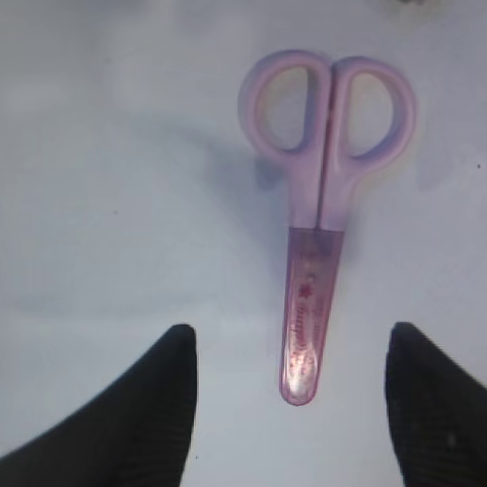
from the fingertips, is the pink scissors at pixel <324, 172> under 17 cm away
yes
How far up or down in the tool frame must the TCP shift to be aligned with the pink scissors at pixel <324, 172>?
up 3.4 cm
